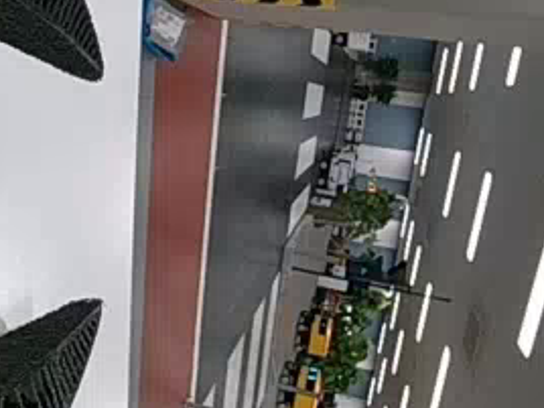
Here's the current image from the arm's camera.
I'm trying to tell which is farther from the camera, the spot at (376,199) or the spot at (187,388). the spot at (376,199)
Looking at this photo, is the spot at (510,181) farther from the camera than the spot at (7,126)? yes
How far away does the spot at (268,264) sit from the point where this was shot? A rough figure will do. around 19 ft
what is distance of the spot at (461,29) to the camera
A rough figure will do. around 7 ft
